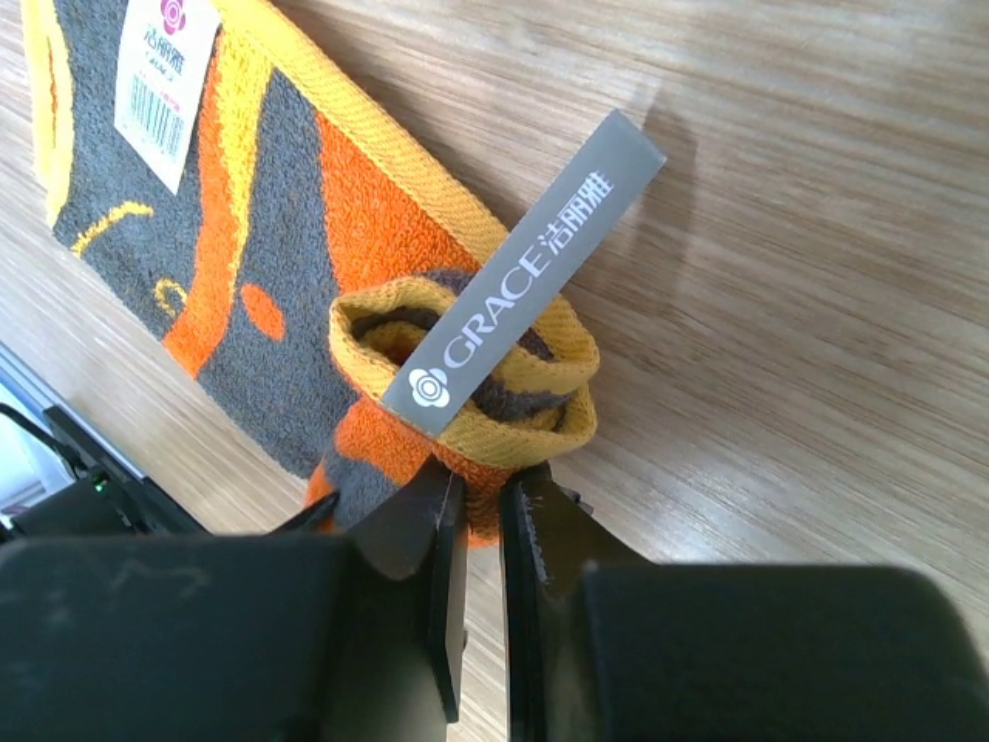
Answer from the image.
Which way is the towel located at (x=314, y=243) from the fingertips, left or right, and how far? 4.3cm to the left
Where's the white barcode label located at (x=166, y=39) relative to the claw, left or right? left
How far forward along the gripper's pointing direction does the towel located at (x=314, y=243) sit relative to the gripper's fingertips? 4.0cm
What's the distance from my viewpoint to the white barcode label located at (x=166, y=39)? 15.0cm
